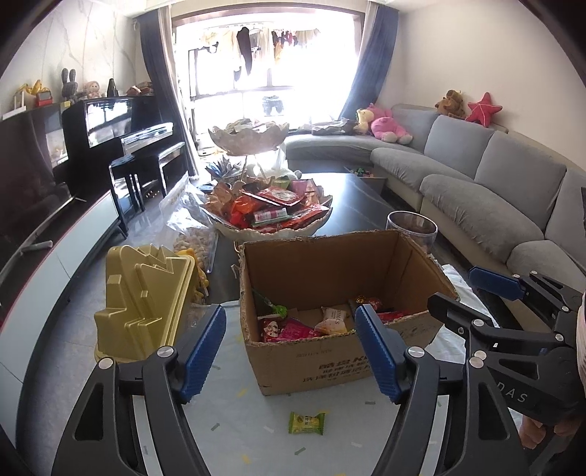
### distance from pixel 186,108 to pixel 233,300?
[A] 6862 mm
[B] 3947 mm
B

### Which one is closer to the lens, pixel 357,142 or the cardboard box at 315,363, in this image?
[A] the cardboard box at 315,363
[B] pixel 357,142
A

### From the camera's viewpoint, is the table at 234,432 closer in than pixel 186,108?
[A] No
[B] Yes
B

